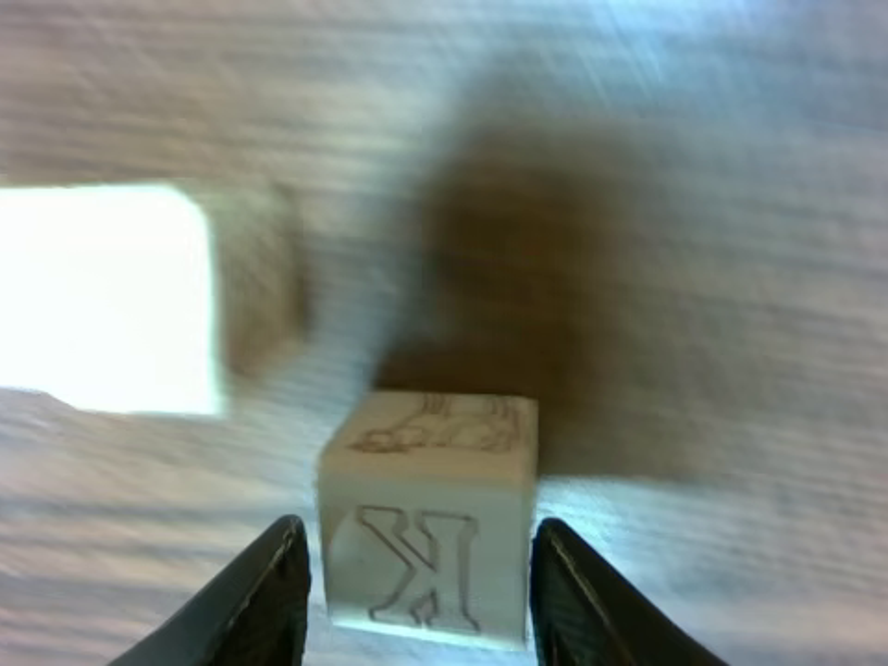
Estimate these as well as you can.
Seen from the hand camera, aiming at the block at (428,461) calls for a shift up.
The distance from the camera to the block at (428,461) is three inches.
